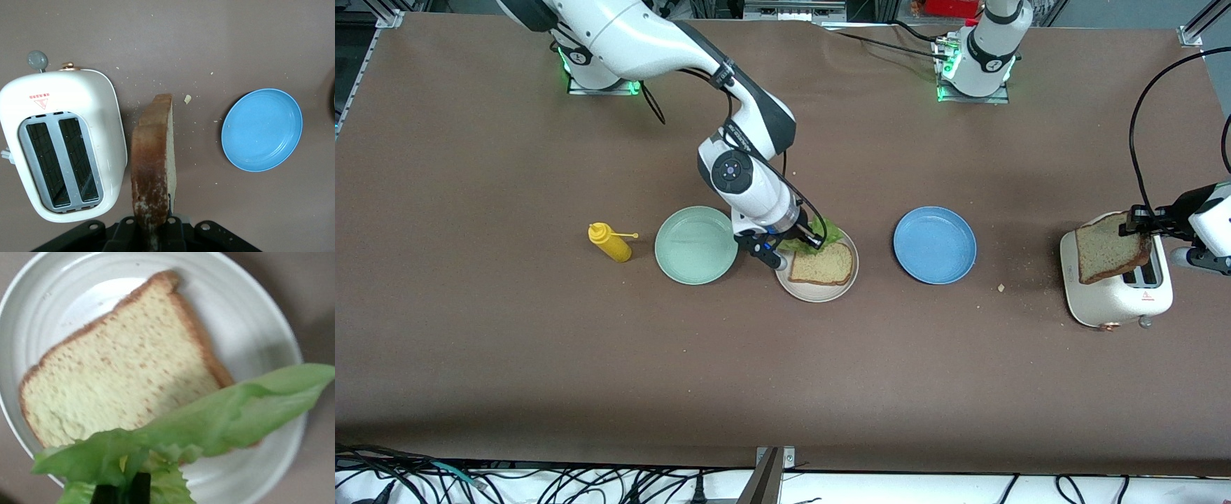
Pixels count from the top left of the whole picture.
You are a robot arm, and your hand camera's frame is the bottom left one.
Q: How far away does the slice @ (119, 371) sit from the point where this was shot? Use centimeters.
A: It's 22.2 cm away.
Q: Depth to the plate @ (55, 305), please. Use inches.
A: Maybe 9.0 in.
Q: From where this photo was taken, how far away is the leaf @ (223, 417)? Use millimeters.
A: Its depth is about 149 mm.
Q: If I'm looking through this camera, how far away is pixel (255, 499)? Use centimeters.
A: It's roughly 23.1 cm from the lens.
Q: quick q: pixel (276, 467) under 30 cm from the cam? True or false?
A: true
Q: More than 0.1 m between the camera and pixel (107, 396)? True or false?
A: true
